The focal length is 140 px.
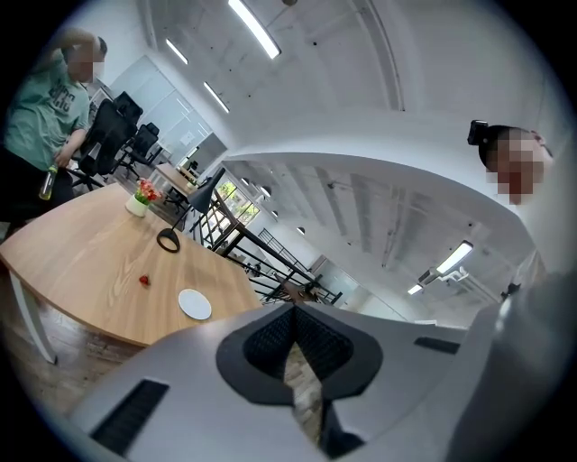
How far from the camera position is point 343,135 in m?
1.413

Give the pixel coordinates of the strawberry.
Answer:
[143,281]

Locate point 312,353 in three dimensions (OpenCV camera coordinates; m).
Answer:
(0.016, 0.085, 0.077)

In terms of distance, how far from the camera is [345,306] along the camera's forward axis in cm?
535.3

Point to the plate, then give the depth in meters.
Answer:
(195,304), 0.456 meters

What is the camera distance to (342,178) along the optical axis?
3.136m

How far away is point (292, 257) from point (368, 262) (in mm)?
3637

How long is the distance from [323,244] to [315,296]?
3.707m

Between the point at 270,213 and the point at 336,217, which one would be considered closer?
the point at 336,217

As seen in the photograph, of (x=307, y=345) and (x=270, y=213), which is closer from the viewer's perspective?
(x=307, y=345)

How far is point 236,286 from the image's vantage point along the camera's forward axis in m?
0.868

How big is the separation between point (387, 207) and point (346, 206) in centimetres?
129.9

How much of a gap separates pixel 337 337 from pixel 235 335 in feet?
0.175

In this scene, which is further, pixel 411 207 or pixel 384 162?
pixel 411 207

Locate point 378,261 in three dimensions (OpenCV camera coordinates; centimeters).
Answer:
(357.8, 116.9, 491.4)

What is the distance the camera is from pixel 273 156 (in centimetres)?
217.1

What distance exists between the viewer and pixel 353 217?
4.012 m

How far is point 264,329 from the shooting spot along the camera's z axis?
0.070 m

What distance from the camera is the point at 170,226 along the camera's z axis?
0.747 m
